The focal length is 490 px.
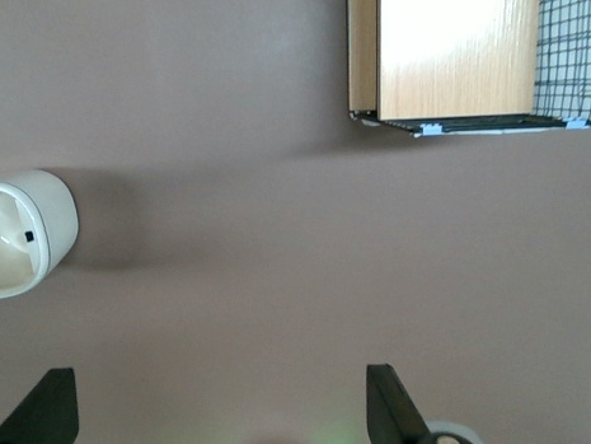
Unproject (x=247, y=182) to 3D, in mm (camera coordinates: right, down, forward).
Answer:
(-65, -53, 652)

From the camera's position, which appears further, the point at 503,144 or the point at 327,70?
the point at 503,144

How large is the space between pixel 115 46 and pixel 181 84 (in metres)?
0.095

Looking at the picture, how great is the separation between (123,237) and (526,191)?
55.4cm

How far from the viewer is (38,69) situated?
587mm

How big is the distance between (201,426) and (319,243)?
33.6 centimetres

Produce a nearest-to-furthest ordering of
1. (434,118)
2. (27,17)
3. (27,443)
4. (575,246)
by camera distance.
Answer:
1. (27,443)
2. (434,118)
3. (27,17)
4. (575,246)

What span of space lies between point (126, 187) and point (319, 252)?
0.277m

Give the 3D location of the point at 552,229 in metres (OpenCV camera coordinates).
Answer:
(0.356, 0.009, 0.709)

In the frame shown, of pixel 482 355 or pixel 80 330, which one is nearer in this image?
pixel 80 330

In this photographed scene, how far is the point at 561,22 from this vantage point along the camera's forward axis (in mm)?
471

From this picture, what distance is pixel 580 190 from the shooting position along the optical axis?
697 mm

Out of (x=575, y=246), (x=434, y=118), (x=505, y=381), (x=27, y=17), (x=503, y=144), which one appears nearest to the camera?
(x=434, y=118)

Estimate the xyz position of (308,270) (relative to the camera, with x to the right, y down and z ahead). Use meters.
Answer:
(0.017, 0.067, 0.694)

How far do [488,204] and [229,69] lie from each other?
395mm

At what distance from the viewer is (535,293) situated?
2.408 feet

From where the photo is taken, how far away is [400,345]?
738mm

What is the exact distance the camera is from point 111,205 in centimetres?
64.3

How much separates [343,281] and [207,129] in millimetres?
283

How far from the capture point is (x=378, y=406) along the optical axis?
12.6 centimetres

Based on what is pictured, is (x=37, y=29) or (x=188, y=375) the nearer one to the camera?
(x=37, y=29)

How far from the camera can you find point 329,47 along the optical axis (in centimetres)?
61.4

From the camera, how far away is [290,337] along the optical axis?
0.719m
